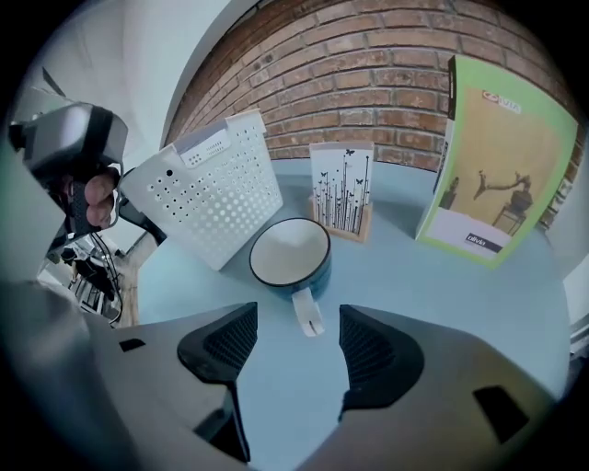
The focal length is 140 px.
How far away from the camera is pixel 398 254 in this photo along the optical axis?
7.13 inches

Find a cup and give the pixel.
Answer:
(291, 253)

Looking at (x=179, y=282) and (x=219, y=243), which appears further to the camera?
(x=179, y=282)

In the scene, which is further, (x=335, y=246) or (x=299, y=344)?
(x=335, y=246)

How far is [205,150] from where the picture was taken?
0.152 m

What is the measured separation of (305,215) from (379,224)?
0.147 metres

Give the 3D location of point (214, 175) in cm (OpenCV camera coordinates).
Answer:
(-11.7, -9.1, 17.8)

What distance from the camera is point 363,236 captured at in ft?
0.671

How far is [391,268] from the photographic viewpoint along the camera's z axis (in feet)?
0.563

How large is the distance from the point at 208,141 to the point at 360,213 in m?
0.239

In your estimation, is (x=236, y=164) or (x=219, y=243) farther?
(x=219, y=243)

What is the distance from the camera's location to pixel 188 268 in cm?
27.2

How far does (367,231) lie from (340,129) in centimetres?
41.2

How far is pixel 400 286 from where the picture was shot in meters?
0.151

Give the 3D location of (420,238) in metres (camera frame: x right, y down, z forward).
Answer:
(0.198, 0.002, 0.176)

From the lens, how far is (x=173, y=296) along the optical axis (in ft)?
0.744

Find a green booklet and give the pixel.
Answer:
(488, 176)

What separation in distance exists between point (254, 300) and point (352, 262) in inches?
6.06

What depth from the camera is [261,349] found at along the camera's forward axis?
5.69 inches
